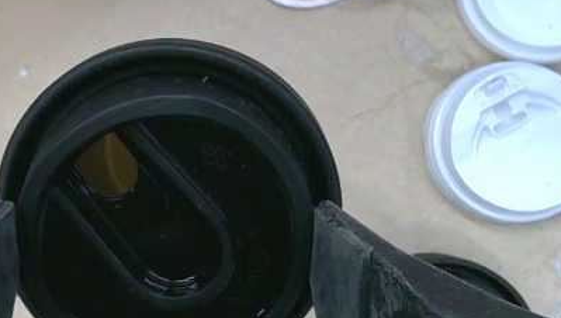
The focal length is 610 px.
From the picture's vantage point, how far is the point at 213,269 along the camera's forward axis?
15.9cm

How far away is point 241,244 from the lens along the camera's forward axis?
0.16m

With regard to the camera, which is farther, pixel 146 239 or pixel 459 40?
pixel 459 40

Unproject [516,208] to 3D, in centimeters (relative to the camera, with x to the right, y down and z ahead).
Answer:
(12.3, 2.6, 35.2)

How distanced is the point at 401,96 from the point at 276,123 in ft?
0.78

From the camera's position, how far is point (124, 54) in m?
0.15

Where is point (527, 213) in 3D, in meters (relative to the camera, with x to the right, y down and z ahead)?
(0.129, 0.029, 0.353)

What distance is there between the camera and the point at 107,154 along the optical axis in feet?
0.48

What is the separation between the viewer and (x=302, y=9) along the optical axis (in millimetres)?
381

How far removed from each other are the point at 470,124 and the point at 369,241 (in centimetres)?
25.0

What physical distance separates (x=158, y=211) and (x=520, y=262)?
0.27 metres

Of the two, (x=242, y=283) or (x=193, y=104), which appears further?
(x=242, y=283)

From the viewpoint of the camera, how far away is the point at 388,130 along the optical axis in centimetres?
37.6

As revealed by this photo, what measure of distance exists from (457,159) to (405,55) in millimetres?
71

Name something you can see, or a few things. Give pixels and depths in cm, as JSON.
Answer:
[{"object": "black-lidded cup", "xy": [169, 177], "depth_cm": 14.9}]

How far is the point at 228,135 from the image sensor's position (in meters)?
0.15

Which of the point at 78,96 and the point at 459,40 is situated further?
the point at 459,40

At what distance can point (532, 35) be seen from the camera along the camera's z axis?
0.36 m
